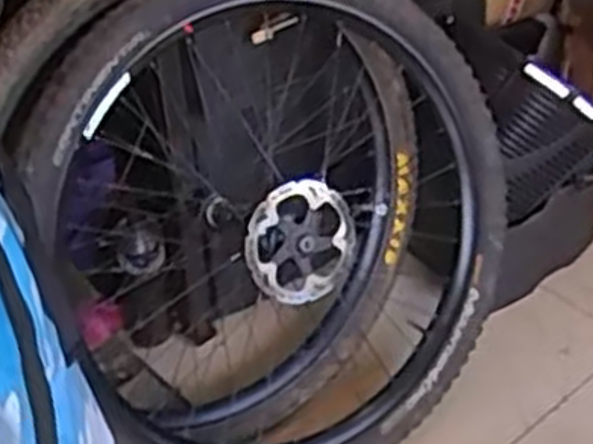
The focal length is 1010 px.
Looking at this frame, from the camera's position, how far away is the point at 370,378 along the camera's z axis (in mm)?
1448

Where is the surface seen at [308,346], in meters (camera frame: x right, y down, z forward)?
(0.017, 0.175, 1.436)

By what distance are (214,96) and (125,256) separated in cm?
33.8

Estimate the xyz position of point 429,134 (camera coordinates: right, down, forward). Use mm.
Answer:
(195, -129, 1478)

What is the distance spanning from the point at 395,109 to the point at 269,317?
0.353 m

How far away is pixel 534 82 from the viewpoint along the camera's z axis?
148.8cm

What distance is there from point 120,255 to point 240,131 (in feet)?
0.936

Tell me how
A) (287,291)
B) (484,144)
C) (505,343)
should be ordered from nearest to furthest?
1. (287,291)
2. (484,144)
3. (505,343)

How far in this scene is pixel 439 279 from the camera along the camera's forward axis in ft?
5.637

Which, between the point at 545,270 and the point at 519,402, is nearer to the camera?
the point at 519,402

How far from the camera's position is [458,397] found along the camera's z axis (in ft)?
5.132

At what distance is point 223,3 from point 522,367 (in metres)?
0.769

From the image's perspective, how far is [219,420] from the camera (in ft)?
4.507

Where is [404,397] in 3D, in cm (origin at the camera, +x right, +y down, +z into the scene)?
(15.1, 24.6, 143.8)

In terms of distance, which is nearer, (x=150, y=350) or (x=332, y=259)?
(x=332, y=259)

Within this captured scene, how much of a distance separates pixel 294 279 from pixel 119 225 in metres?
0.322

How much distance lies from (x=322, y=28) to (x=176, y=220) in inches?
13.72

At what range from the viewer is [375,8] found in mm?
1315

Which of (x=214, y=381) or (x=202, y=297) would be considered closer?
(x=214, y=381)

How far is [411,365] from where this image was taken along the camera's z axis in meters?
1.449

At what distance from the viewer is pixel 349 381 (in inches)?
57.07

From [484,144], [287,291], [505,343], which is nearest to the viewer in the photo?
[287,291]

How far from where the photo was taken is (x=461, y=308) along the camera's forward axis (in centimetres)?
144.8
